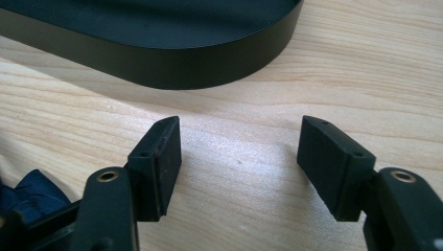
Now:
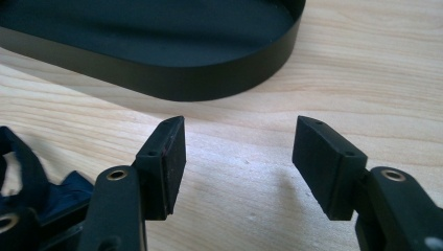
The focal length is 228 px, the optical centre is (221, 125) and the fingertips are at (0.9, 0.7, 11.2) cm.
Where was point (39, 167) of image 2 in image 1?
out of view
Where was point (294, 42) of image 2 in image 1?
[295, 25]
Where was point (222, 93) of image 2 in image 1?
[213, 81]
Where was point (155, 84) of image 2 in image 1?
[134, 68]
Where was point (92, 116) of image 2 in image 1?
[60, 104]
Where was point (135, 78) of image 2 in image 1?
[112, 61]
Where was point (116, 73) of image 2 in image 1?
[88, 54]
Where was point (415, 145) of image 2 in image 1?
[423, 146]
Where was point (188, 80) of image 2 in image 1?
[173, 64]
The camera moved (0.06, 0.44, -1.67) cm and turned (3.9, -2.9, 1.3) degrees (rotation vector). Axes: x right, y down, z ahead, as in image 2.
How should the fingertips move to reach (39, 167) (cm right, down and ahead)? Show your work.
Same point in image 1: out of view, so can't triangulate
Depth ≈ 12.1 cm
Right of the camera ≈ -9.8 cm
Down from the camera ≈ 2.3 cm
From the fingertips = (right, down, depth) − fingertips = (-9.8, 2.3, 12.1) − (0.9, 0.7, 11.2) = (-10.7, 1.6, 0.9) cm
Between the fingers? no
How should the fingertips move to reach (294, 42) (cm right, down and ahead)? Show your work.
Same point in image 1: (295, 25)
Lens distortion: small
Corrected for the turn = (295, 25) rotated by (-3.9, 2.9, -1.3) degrees = (304, 40)
Shift in x = 304 − 294 = 10 px
Pixels from centre = 304 − 221 = 83 px
Depth = (focal length × move right − pixels from centre × move ahead) / shift = (228 × 0.06 − 83 × (-1.67)) / 10 = (13.68 − (-138.61)) / 10 = 152.29 / 10 = 15.2 cm
Right of the camera = (x − centre x) × depth / focal length = (294 − 221) × 15.2 / 228 = 4.9 cm
Down from the camera = (y − centre y) × depth / focal length = (42 − 125) × 15.2 / 228 = -5.5 cm
From the fingertips = (right, down, depth) − fingertips = (4.9, -5.5, 15.2) − (0.9, 0.7, 11.2) = (4.0, -6.2, 4.0) cm
Between the fingers? no
